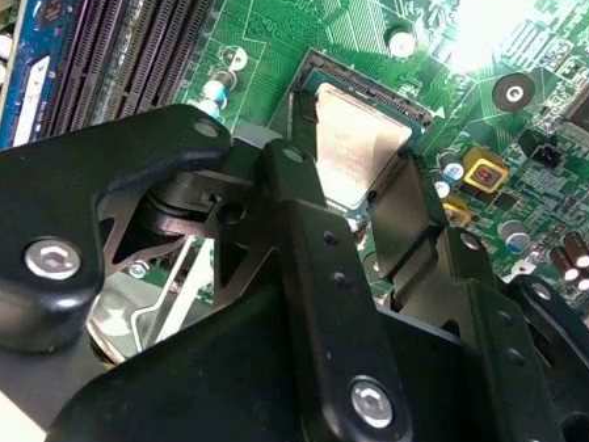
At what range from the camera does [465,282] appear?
0.347ft

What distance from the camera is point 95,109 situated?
0.512 feet

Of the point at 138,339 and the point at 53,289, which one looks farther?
the point at 138,339

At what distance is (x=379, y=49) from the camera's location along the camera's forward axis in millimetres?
143

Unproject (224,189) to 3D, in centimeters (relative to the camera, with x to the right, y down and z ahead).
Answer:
(-1.4, -0.7, 10.8)

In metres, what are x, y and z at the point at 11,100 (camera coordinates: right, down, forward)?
(-0.069, -0.030, 0.127)

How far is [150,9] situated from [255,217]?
0.232 ft

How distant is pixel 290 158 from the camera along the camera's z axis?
0.111 m

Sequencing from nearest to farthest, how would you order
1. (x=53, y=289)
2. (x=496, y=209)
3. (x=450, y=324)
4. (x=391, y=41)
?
(x=53, y=289) → (x=450, y=324) → (x=391, y=41) → (x=496, y=209)

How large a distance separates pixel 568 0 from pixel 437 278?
0.085 meters

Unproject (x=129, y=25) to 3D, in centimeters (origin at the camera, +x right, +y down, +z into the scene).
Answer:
(-4.6, -5.4, 14.1)

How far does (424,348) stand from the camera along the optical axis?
8.8 cm

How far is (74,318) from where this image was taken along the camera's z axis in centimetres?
6.4

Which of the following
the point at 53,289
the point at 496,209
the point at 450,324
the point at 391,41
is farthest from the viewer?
the point at 496,209

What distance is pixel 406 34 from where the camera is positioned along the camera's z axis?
0.455 feet

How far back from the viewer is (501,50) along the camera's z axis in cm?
14.1

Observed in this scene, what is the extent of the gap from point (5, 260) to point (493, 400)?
6.9 centimetres

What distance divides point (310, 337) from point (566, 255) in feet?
0.453

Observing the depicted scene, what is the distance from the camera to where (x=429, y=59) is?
144 millimetres

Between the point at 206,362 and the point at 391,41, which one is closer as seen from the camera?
the point at 206,362

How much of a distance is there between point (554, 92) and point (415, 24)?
47 mm

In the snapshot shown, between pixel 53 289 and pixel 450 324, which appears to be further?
pixel 450 324
